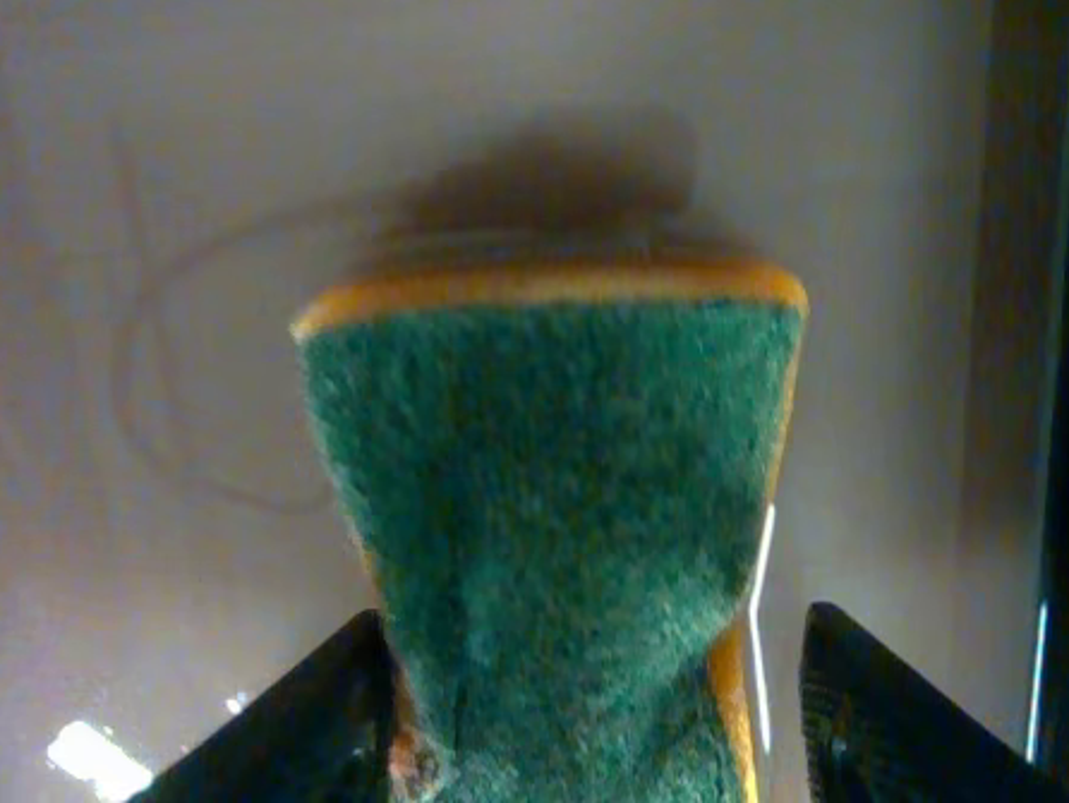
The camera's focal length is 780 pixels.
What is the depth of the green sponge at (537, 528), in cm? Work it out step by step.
Physical size ≈ 4.5 cm
Edges: (351, 528), (765, 528)
Size in the image = 765 - 351 = 414 px
Distance from the camera = focal length × physical size / size in the image = 780 × 4.5 / 414 = 8.5 cm
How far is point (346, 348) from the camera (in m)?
0.076
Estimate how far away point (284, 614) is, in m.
0.109
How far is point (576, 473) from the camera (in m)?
0.079
